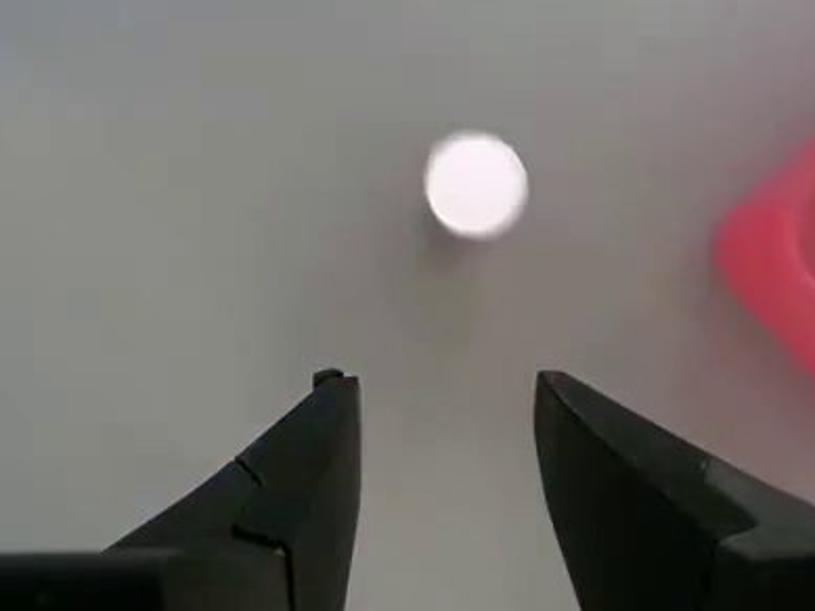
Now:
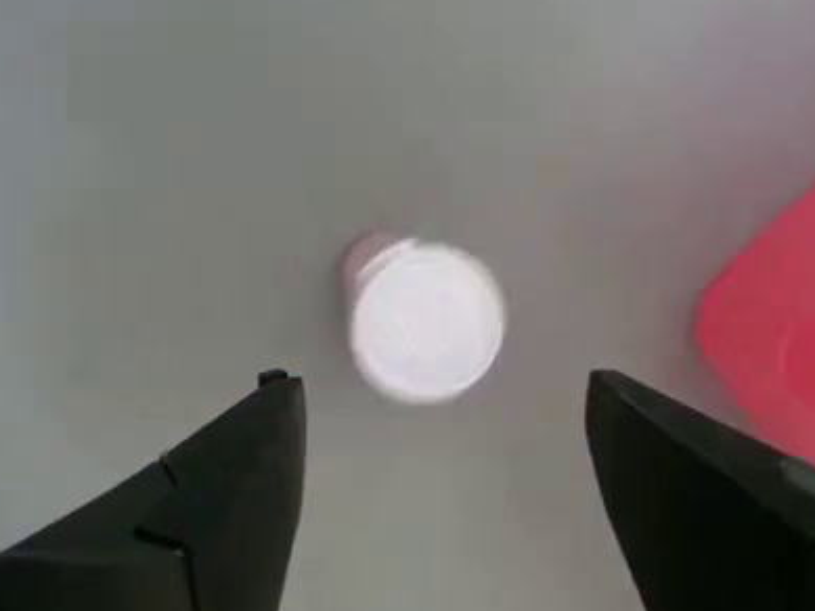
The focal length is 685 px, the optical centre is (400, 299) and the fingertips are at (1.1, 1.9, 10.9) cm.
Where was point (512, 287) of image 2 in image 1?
[562, 218]
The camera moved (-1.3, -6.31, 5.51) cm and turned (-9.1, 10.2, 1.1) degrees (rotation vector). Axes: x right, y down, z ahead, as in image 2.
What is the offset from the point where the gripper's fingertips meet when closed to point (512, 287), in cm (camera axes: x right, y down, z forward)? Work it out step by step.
In image 1: (562, 218)
Lens distortion: small
Corrected for the turn = (562, 218) rotated by (9.1, -10.2, -1.1) degrees = (437, 106)
Shift in y = 106 - 287 = -181 px
Pixels from centre = 106 - 299 = -193 px
Depth = (focal length * move down - pixels from centre * move ahead) / shift = (685 * (-6.31) - (-193) * 5.51) / (-181) = (-4322.35 - (-1063.43)) / (-181) = -3258.92 / (-181) = 18.0 cm
Right of the camera = (x - centre x) * depth / focal length = (512 - 400) * 18.0 / 685 = 2.9 cm
Down from the camera = (y - centre y) * depth / focal length = (287 - 299) * 18.0 / 685 = -0.3 cm
From the fingertips = (right, down, depth) - fingertips = (2.9, -0.3, 18.0) - (1.1, 1.9, 10.9) = (1.8, -2.2, 7.1) cm
Between the fingers? no
